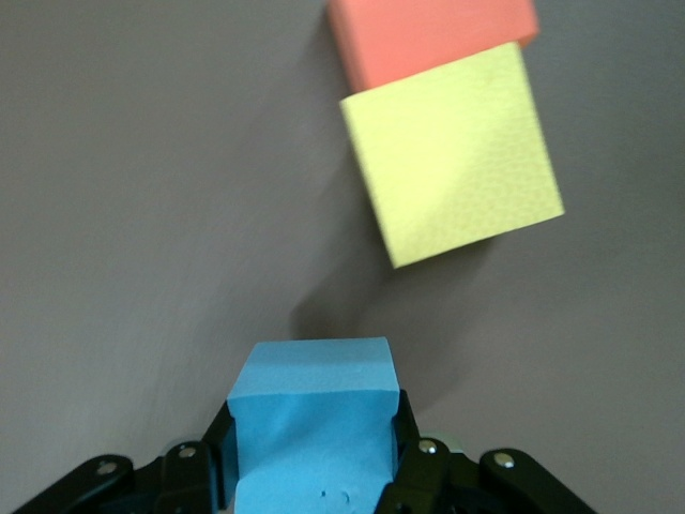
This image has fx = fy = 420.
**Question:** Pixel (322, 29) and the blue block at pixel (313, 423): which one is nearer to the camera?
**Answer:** the blue block at pixel (313, 423)

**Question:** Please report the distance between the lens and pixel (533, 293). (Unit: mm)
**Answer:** 206 millimetres

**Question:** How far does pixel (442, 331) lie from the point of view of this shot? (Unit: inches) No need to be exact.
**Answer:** 8 inches

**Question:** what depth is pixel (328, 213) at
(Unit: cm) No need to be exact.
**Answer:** 21 centimetres

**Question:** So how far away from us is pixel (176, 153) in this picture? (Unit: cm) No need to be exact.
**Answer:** 20 centimetres

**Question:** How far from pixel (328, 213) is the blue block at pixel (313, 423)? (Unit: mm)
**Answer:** 106 millimetres

